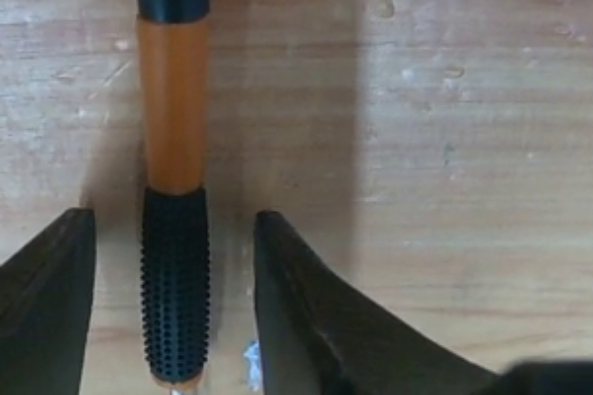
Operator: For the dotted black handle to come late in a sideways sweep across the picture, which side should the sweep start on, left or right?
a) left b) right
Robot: b
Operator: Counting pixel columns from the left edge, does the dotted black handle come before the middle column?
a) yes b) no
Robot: a
